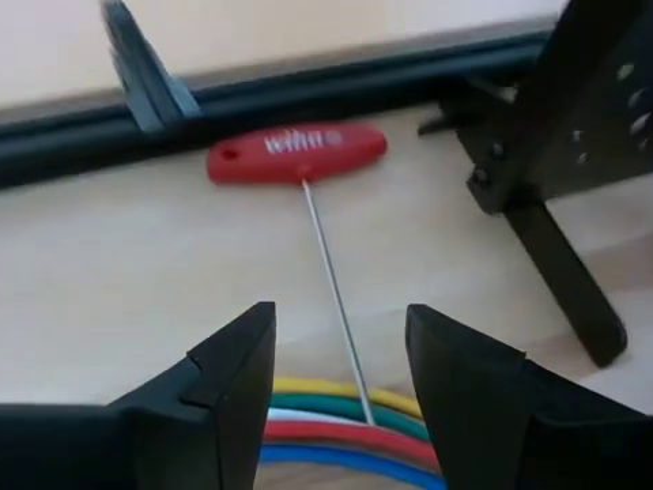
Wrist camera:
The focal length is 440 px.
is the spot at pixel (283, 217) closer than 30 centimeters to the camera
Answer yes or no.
Yes.
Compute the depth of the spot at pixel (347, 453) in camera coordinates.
13.9 centimeters.
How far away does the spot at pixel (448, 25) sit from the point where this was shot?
26.6 centimeters.
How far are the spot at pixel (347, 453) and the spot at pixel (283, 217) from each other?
9.5 centimeters.
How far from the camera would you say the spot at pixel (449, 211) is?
19.6 centimeters.
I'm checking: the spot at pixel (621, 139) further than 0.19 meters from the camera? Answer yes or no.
No.
